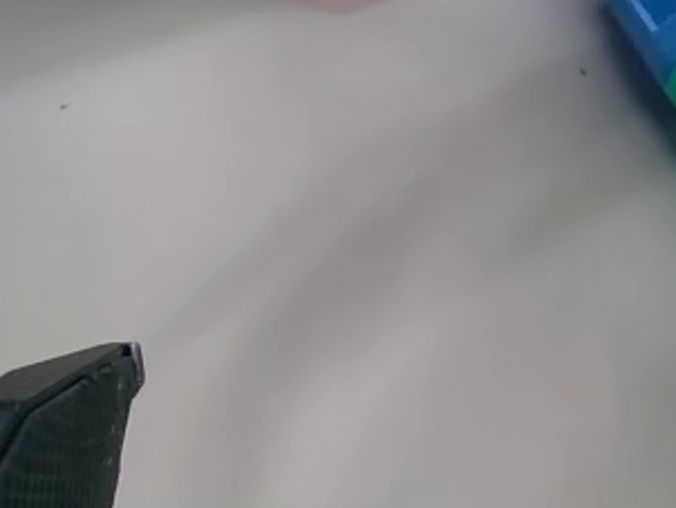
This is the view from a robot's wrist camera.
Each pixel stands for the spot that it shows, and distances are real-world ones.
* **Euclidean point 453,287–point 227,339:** 0.056 m.
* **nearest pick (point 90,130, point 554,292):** Point 554,292.
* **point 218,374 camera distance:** 0.197 m.
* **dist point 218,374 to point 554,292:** 0.083 m.
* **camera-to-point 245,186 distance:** 0.238 m.
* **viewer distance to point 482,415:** 0.191 m.
